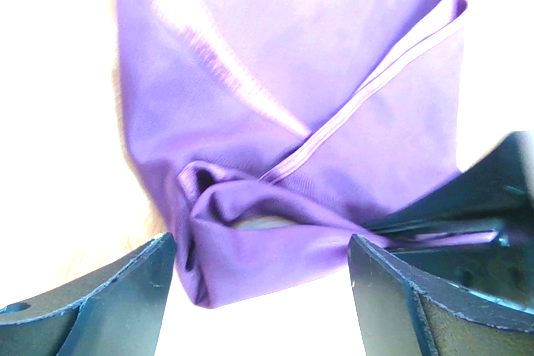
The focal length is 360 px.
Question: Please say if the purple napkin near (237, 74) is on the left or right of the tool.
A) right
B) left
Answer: B) left

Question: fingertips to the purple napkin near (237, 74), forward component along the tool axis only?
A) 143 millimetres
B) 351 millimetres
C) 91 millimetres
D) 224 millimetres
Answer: C) 91 millimetres

